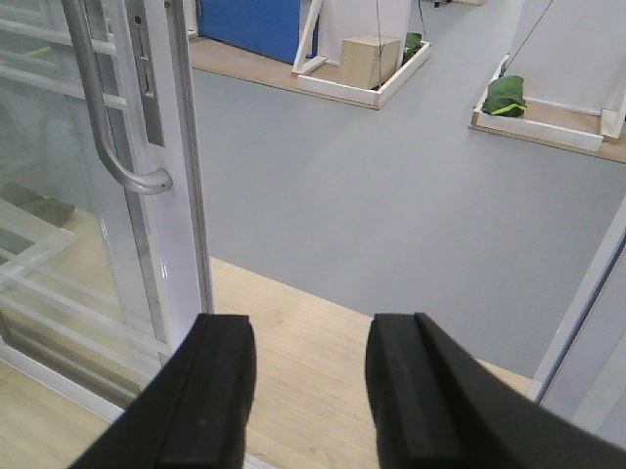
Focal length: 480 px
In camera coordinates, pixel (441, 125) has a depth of 269 cm.
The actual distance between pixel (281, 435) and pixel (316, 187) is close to 116 cm.
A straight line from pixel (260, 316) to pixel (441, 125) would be 172 cm long.
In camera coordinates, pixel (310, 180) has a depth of 214 cm.
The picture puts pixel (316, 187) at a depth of 209 cm.
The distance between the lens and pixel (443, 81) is 328 cm.
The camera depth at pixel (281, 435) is 113 cm.
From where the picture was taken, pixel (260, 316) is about 144 cm away.
